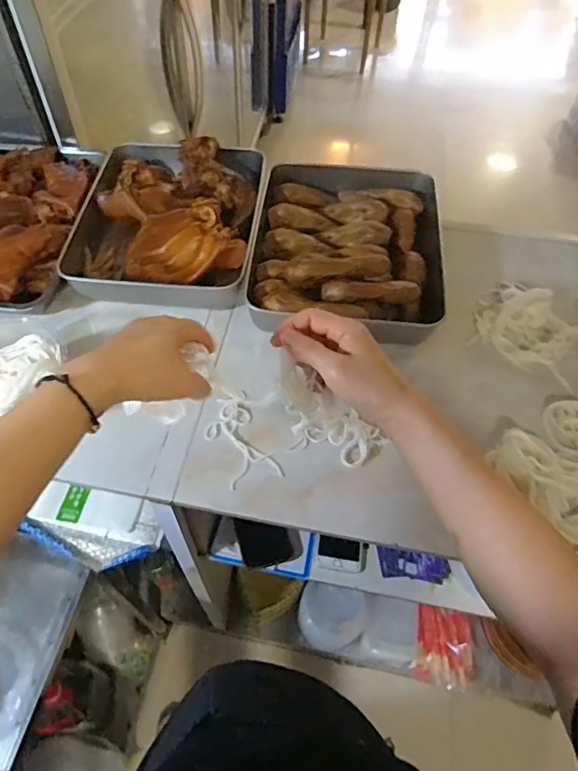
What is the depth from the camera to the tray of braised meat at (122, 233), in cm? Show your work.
Edges: (70, 234), (252, 234)
Actual size across the view ≈ 26.4 cm
Size in the image = 252 − 70 = 182 px
Focal length ≈ 520 px
Depth = focal length × actual size ÷ size in the image = 520 × 26.4 ÷ 182 = 75.4 cm
